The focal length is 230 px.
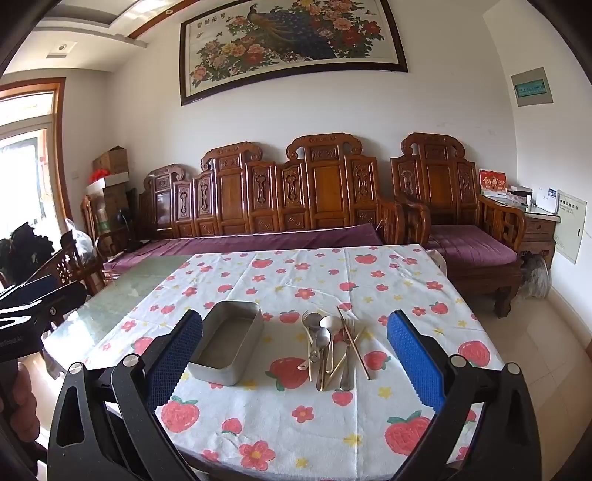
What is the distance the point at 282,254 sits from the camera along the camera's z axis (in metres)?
0.906

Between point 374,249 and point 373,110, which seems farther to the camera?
point 373,110

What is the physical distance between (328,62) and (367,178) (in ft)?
3.011

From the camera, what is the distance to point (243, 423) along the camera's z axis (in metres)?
0.284

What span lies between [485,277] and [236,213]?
164.7 cm

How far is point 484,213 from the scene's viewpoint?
1175 millimetres

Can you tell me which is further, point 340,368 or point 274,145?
point 274,145

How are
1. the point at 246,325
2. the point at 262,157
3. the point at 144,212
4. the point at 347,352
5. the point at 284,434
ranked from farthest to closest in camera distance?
the point at 144,212
the point at 262,157
the point at 246,325
the point at 347,352
the point at 284,434

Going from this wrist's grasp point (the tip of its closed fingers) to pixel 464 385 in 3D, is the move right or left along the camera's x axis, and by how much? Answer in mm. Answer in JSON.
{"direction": "right", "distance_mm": 53}

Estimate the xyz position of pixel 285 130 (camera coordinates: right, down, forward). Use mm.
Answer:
(-64, -847, 1469)

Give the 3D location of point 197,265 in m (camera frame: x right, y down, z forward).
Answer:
(-0.409, 0.066, 0.901)

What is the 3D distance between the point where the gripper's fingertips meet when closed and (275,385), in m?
0.311

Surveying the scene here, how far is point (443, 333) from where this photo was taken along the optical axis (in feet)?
1.308

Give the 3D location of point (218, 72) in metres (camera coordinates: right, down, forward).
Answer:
(-0.602, -1.404, 1.328)

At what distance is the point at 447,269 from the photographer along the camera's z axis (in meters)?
0.875

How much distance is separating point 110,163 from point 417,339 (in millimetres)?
2500

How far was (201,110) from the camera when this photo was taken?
149.0 cm

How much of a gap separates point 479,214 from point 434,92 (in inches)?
37.42

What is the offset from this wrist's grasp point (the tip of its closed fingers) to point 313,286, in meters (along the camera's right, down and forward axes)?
(0.054, 0.071, 0.539)

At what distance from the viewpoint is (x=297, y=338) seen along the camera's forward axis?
0.471 meters

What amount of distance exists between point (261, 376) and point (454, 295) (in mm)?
534

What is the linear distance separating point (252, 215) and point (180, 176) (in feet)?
2.515

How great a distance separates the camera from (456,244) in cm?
97.1

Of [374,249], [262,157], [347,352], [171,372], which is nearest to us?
[171,372]

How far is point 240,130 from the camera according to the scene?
4.968ft

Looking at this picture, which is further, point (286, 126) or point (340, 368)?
point (286, 126)

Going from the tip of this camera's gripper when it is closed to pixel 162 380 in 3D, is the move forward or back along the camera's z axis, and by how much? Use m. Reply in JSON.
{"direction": "back", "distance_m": 0.064}
